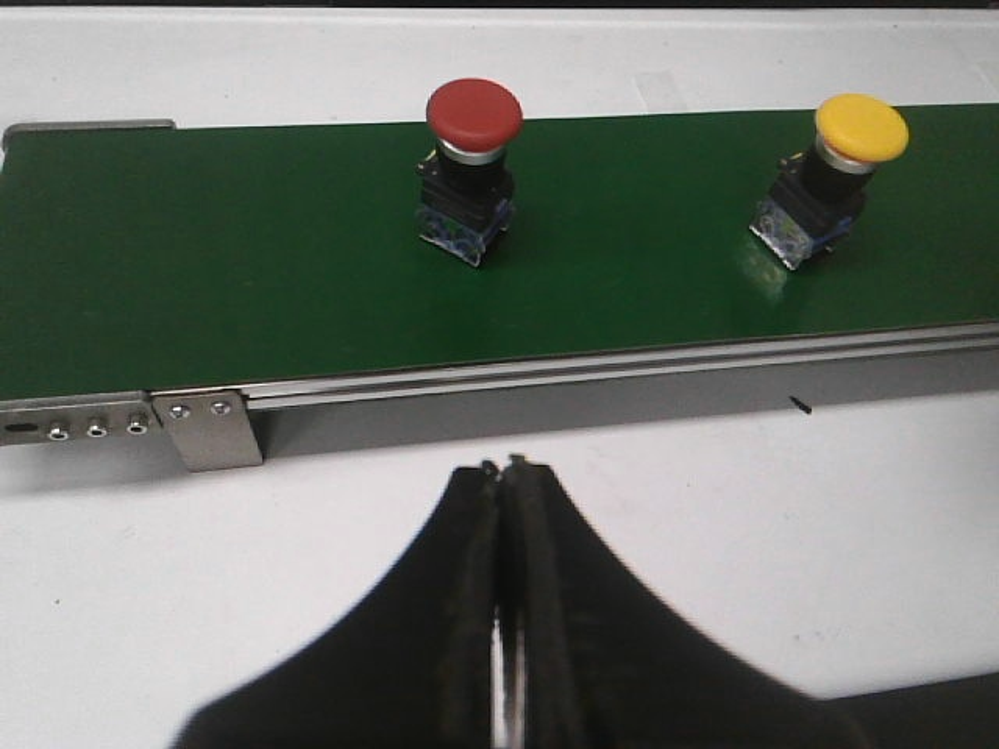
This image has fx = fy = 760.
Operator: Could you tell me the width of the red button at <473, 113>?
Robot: approx. 37 millimeters
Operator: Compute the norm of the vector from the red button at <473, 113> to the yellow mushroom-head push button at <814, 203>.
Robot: approx. 156 millimeters
